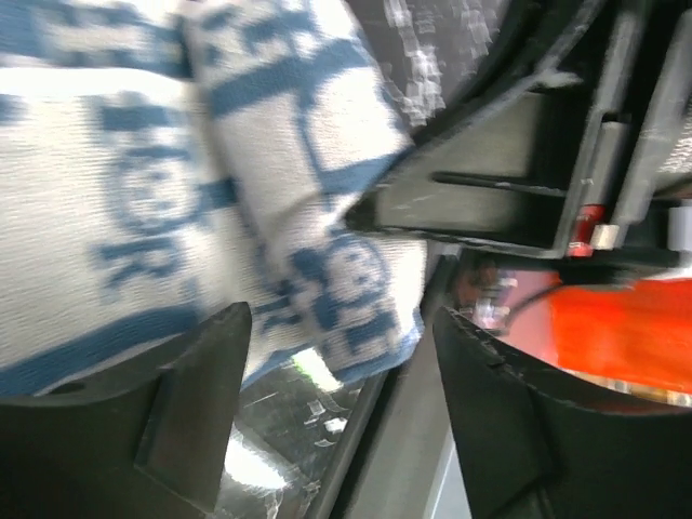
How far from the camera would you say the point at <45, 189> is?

about 11.2 cm

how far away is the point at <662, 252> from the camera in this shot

about 30.9 cm

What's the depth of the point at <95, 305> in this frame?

about 12.3 cm

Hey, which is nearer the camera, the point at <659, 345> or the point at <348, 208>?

the point at <348, 208>

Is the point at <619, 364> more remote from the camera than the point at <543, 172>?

yes

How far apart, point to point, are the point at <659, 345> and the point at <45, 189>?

about 101.0 cm

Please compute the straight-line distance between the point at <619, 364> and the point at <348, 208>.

about 99.3 cm

